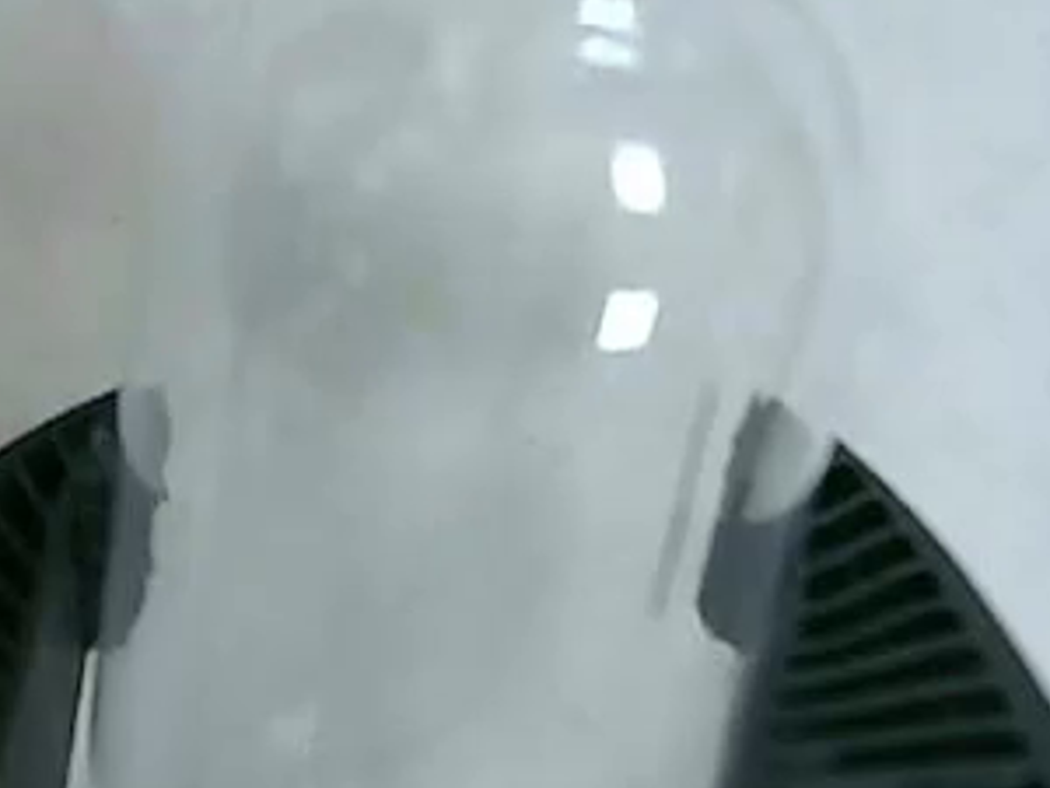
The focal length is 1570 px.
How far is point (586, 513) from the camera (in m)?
0.135
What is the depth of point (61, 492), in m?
0.128
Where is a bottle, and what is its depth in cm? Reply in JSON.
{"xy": [470, 453], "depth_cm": 13.3}
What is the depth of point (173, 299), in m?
0.134
